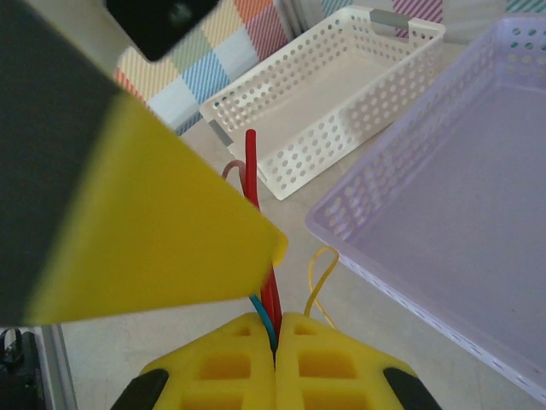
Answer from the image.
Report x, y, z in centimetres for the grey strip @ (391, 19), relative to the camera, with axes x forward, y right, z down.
46.4, 17.1, -26.1
